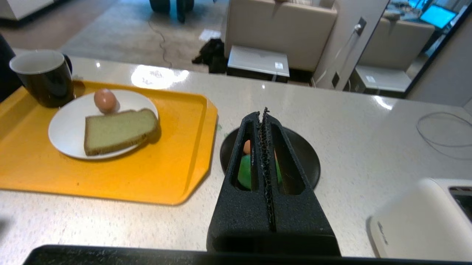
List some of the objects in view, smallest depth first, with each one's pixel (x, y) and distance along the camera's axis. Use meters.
- white toaster: [432, 220]; 0.288 m
- orange tray: [166, 170]; 0.443 m
- bread slice: [104, 134]; 0.447 m
- black mug: [46, 74]; 0.452 m
- white plate: [66, 129]; 0.457 m
- black bowl: [308, 158]; 0.492 m
- brown egg: [106, 101]; 0.492 m
- white side table: [275, 64]; 1.914 m
- beige couch: [301, 32]; 1.924 m
- beige couch: [395, 45]; 1.952 m
- white side table: [368, 80]; 1.964 m
- black bag: [211, 54]; 2.175 m
- computer monitor: [436, 15]; 2.624 m

